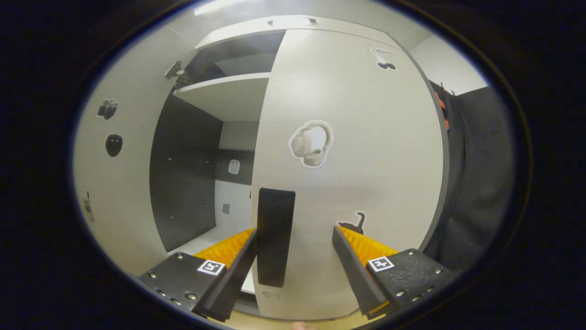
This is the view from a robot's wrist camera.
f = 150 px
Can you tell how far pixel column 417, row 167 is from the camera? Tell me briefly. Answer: 13.6 centimeters or so.
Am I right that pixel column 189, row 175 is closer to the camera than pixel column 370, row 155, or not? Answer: no
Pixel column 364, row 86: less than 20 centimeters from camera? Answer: yes
